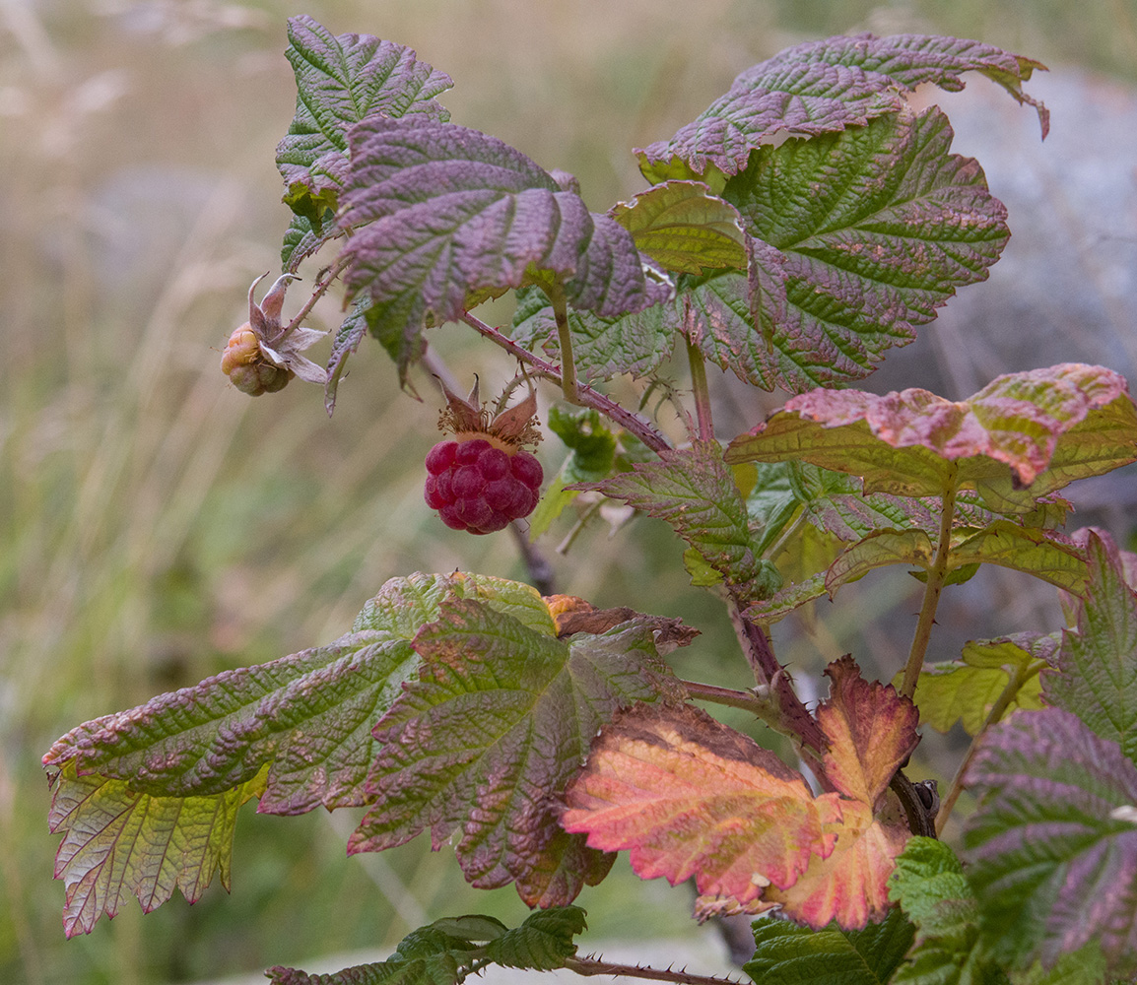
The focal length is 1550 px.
To grasp the red autumn leaf at [755, 807], the gripper must open about 3.8 cm.
The ripe red raspberry measures 1.6 cm across.
Edge to edge, the thorny stem at [932, 589] spans 0.2 cm.
Between the red autumn leaf at [755, 807] and the ripe red raspberry, the greater distance from the camera belongs to the ripe red raspberry.
